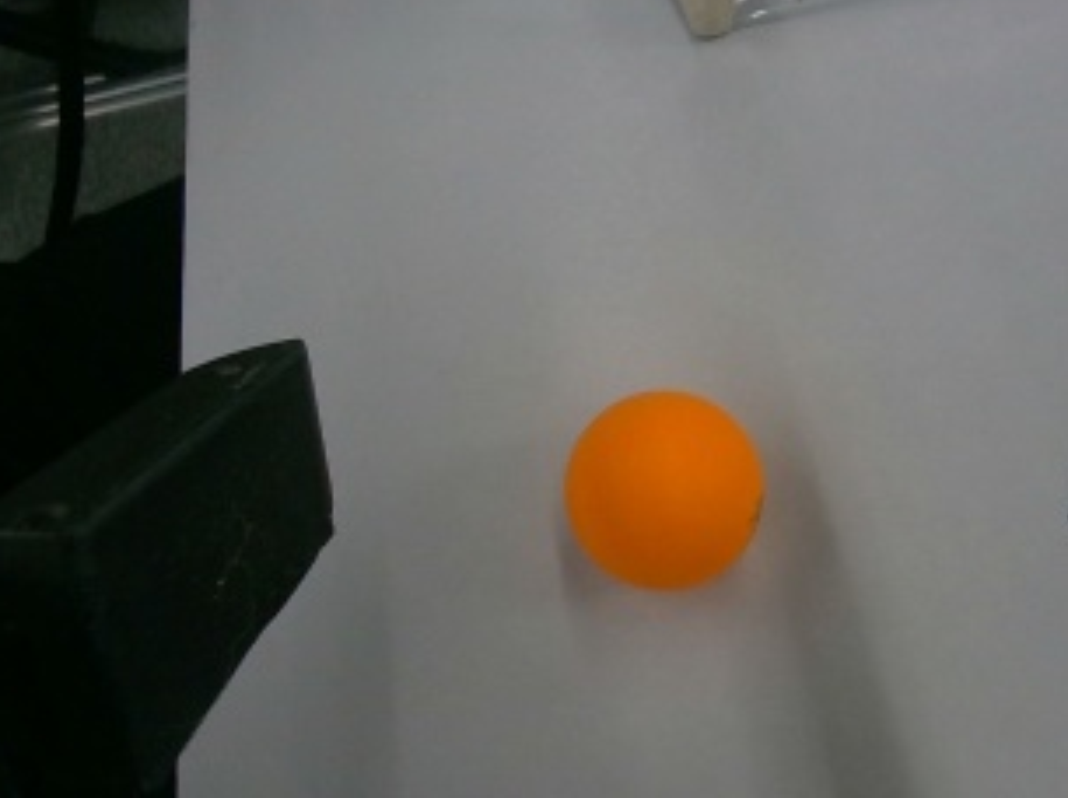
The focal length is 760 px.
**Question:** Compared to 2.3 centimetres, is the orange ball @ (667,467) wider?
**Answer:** yes

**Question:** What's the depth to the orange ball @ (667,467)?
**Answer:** I'd say 14.2 centimetres.

